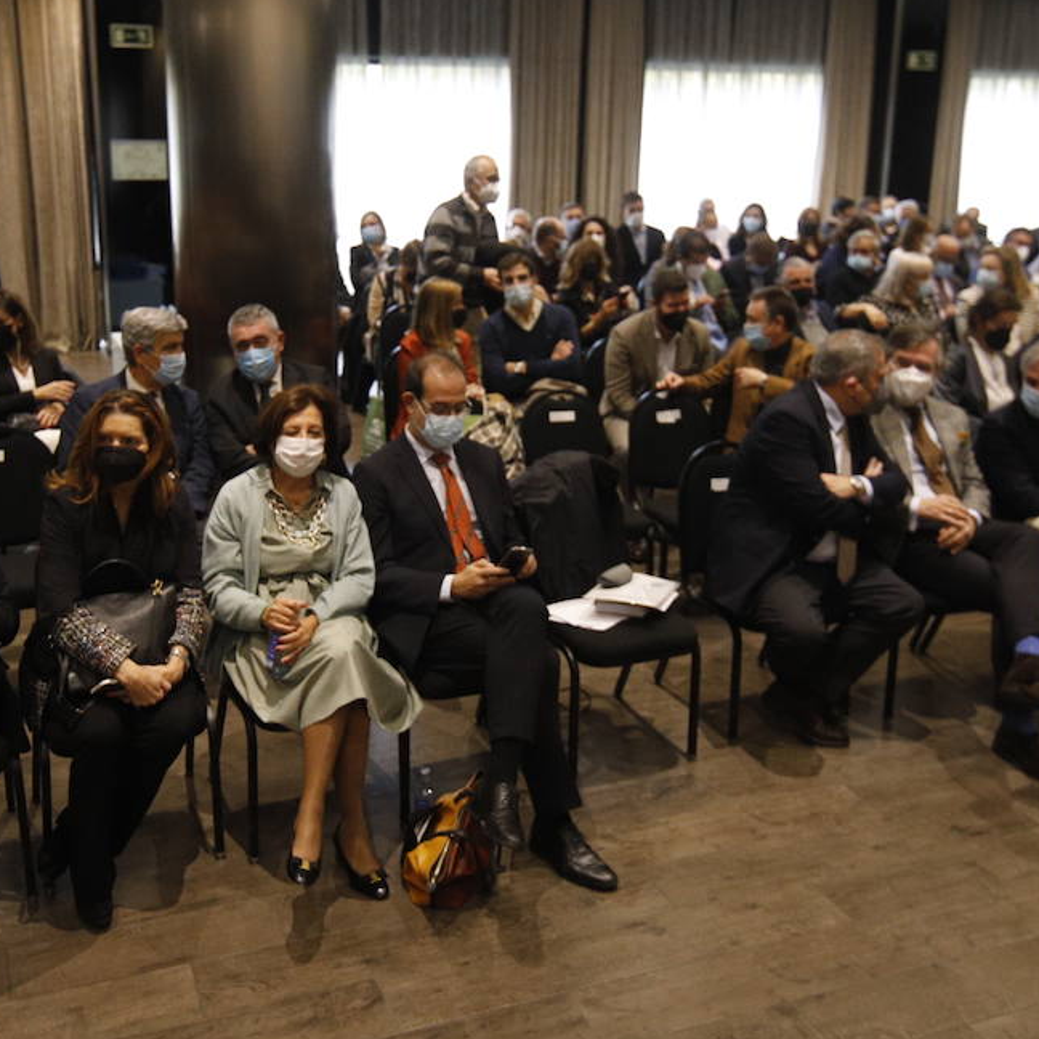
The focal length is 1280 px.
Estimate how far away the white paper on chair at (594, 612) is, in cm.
395.1
